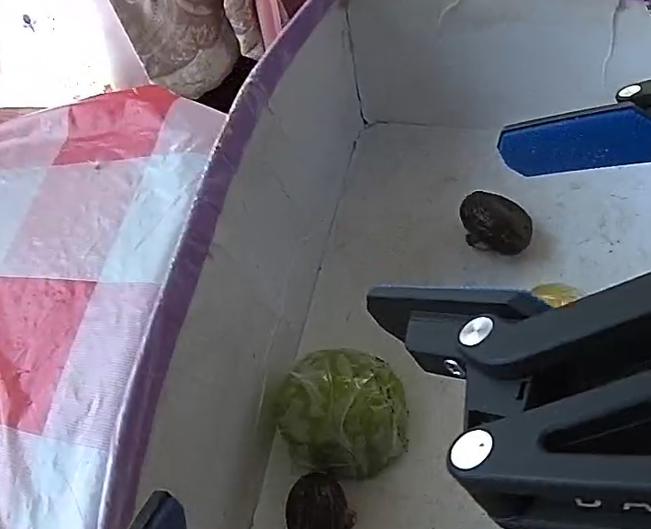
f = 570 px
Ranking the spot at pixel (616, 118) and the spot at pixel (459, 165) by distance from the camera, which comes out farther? The spot at pixel (459, 165).
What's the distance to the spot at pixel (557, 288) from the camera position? It's about 24.8 centimetres away.
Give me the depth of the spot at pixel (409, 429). Estimated at 24.5 centimetres.
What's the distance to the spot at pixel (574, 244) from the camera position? 28.5 centimetres.
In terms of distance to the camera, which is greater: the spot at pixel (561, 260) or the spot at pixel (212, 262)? The spot at pixel (561, 260) is deeper.
